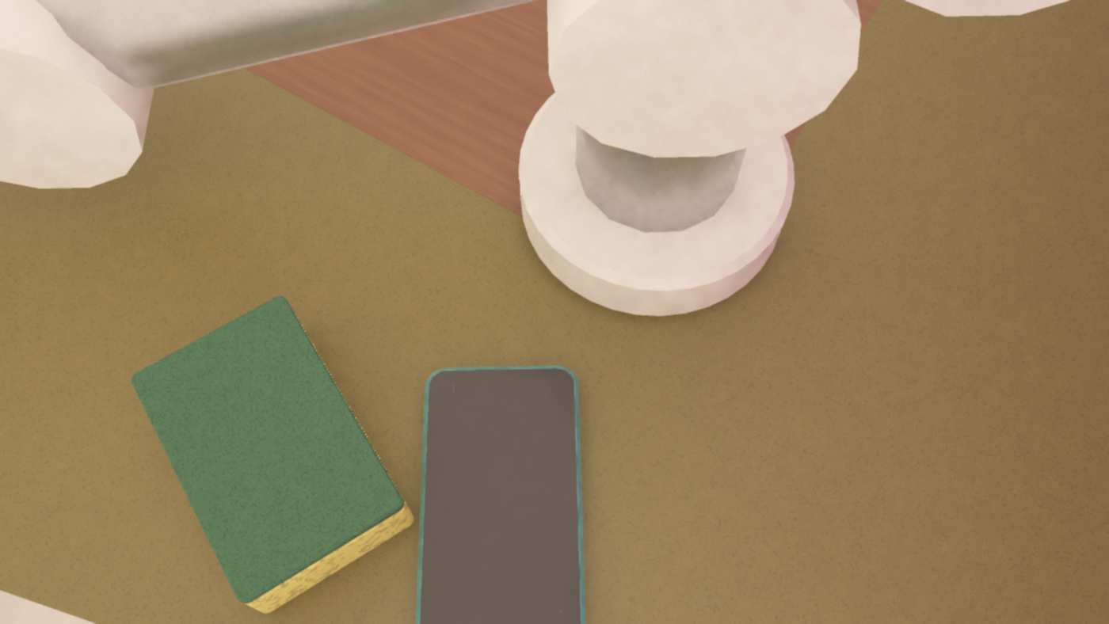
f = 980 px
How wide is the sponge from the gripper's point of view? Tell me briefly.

Somewhere near 0.073 m.

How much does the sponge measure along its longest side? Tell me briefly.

About 0.116 m.

